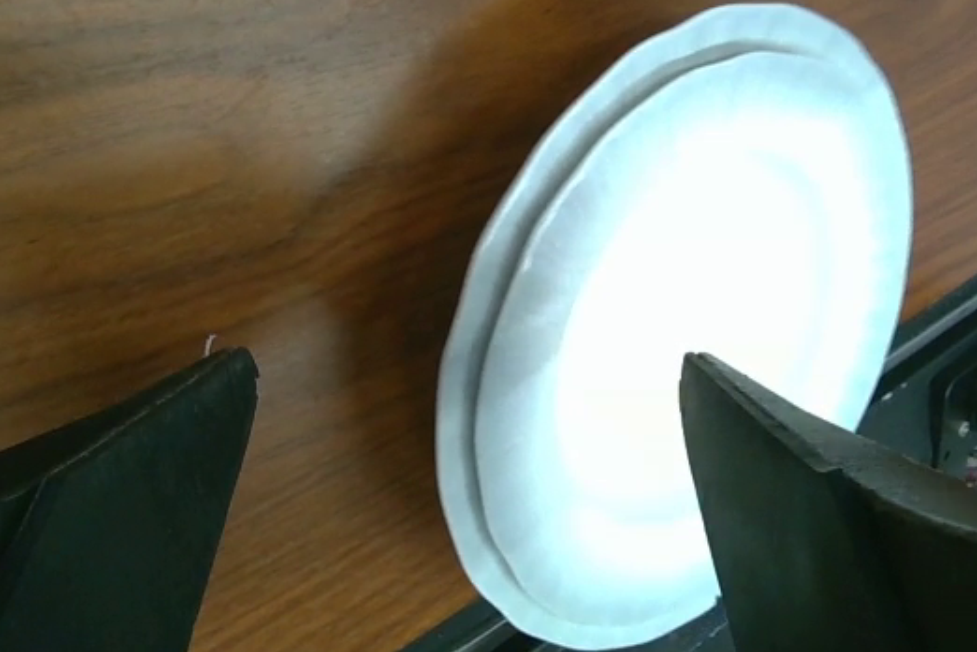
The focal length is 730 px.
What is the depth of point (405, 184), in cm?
19.8
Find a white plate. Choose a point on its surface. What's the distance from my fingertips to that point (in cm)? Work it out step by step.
Where the fingertips would meet: pixel (465, 366), depth ≈ 14.8 cm
White plate: pixel (742, 188), depth ≈ 23.2 cm
Forward = object depth - fingertip depth = 23.2 - 14.8 = 8.4 cm
Right of the fingertips ≈ 8.3 cm
Down from the fingertips ≈ -4.3 cm
Straight-line distance = √(forward² + right² + down²) = √(8.4² + 8.3² + (-4.3)²) = 12.6 cm
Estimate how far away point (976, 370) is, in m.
0.44
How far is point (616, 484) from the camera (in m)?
0.24
